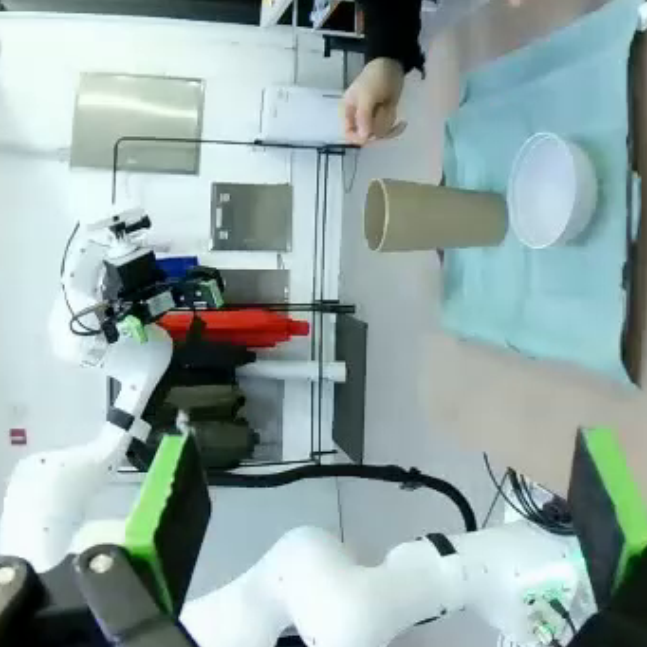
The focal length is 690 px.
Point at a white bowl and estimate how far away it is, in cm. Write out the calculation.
Pixel: (551, 186)
Edge pixels: (552, 133), (552, 245)
Span in the image = 245 - 133 = 112 px
Real span ≈ 10.9 cm
Distance = focal length · real span / span in the image = 690 · 10.9 / 112 = 67.2 cm
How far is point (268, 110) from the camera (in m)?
4.588
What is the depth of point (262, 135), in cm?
459.0
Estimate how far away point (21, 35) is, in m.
4.056
